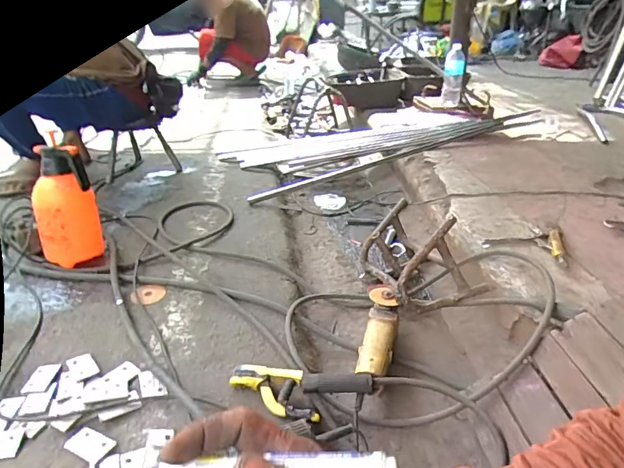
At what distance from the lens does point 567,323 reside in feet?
2.513

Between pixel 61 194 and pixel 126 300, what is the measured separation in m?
0.290

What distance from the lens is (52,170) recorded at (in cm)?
100.8

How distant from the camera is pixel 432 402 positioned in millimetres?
817

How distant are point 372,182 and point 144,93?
884 mm

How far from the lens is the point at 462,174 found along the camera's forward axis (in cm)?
146.4

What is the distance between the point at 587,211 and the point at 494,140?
24.17 inches

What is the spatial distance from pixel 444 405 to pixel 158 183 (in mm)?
1206

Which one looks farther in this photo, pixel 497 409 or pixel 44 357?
pixel 44 357

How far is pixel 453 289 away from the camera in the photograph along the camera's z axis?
1126 millimetres

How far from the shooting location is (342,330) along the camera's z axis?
3.295ft

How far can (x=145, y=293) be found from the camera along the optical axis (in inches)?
39.52

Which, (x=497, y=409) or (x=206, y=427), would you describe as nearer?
(x=206, y=427)

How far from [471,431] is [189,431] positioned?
681 mm

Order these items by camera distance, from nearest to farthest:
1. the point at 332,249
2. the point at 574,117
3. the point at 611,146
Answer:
the point at 332,249 < the point at 611,146 < the point at 574,117

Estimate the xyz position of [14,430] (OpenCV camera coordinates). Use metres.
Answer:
(-0.460, 0.304, 0.679)

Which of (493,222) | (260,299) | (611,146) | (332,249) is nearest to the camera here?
(260,299)

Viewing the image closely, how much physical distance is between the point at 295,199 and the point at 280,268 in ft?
1.595

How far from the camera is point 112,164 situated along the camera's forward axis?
1684 mm

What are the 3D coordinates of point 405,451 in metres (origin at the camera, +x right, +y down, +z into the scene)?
(0.158, 0.366, 0.740)

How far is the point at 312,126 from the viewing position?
2330mm

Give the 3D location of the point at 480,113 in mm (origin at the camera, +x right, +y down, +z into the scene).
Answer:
(734, -523, 1914)

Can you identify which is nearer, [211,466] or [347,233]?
[211,466]
